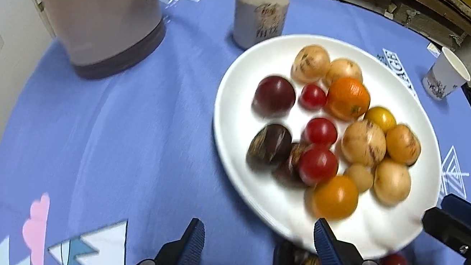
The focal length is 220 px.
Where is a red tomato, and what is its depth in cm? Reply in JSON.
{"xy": [318, 164], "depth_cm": 15.0}
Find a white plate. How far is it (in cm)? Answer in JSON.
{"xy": [236, 123], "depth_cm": 19.9}
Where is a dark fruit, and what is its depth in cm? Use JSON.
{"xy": [268, 147], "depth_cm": 16.3}
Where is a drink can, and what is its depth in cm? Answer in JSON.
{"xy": [260, 13], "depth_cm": 20.6}
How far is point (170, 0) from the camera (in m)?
0.292
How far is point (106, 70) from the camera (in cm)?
21.7
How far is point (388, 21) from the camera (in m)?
0.381
